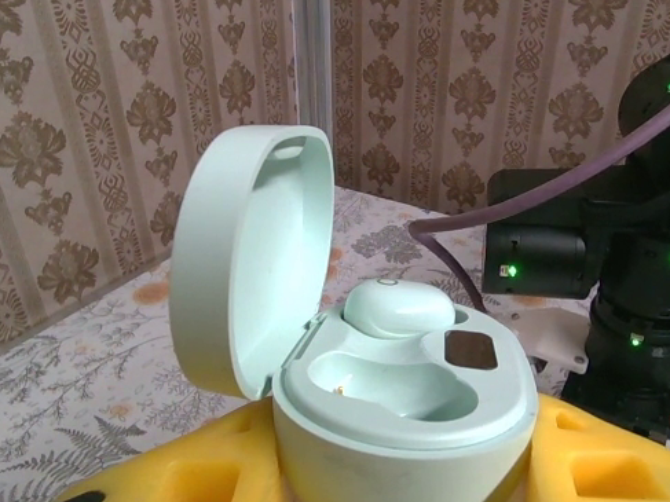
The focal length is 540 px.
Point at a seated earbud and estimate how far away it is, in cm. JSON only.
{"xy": [399, 308], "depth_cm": 9.5}
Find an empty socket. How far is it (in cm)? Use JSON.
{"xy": [388, 389], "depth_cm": 8.3}
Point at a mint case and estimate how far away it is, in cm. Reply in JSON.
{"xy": [403, 444], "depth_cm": 6.4}
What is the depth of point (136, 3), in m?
0.566
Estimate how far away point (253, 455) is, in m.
0.075
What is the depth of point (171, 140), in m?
0.651
